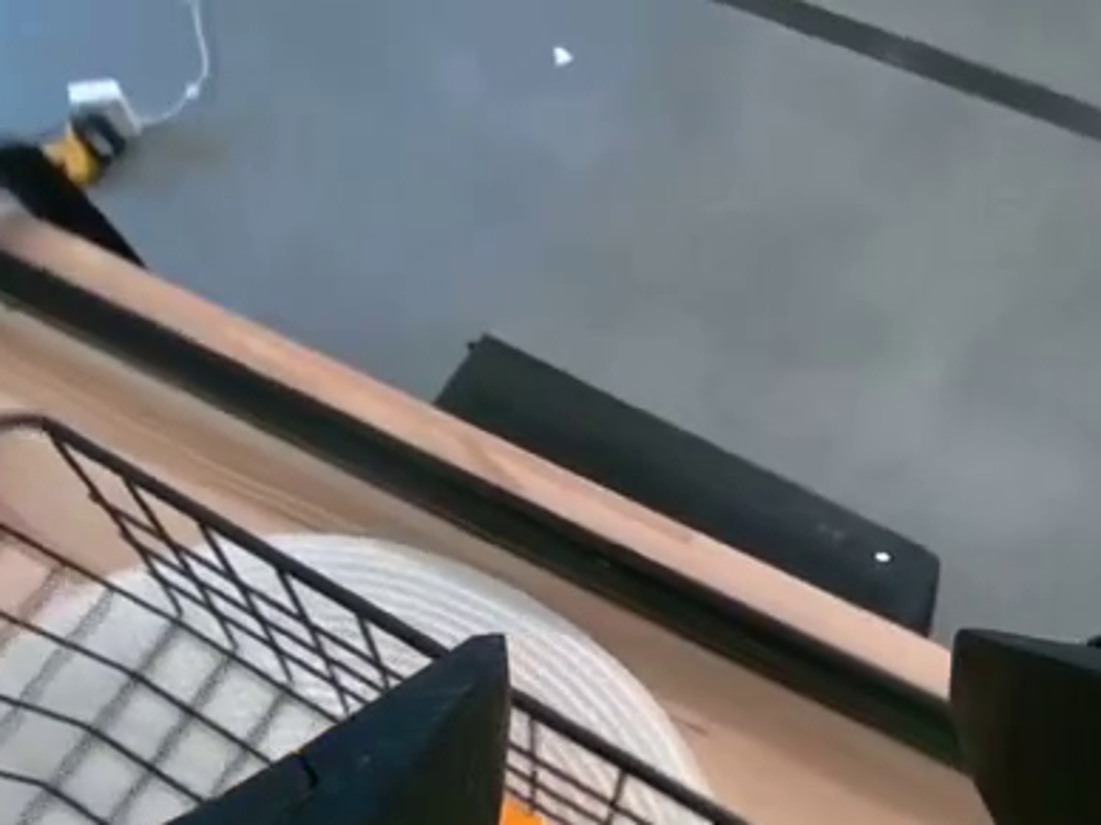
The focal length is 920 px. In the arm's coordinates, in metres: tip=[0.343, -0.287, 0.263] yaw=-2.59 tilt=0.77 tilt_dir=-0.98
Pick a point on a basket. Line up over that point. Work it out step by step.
Basket: at (231, 684)
Where the gripper would land: (711, 802)
Gap right in the picture ≈ -0.191 m
Gap up in the picture ≈ 0.059 m
Picture right, in the arm's axes = (cos(yaw), sin(yaw)) = (cos(-2.59), sin(-2.59)) = (-0.852, -0.524)
Picture up, in the arm's axes = (-sin(yaw), cos(yaw)) = (0.524, -0.852)
Move = gap right × picture right + gap up × picture up = -0.191 × (-0.852, -0.524) + 0.059 × (0.524, -0.852) = (0.194, 0.050) m
New position = tip + move = (0.343, -0.287) + (0.194, 0.050) = (0.537, -0.237) m
Distance to move = √(0.194² + 0.050²) = 0.200 m
Lined up before the move (within 0.02 m)? 0.200 ≥ 0.02, so no
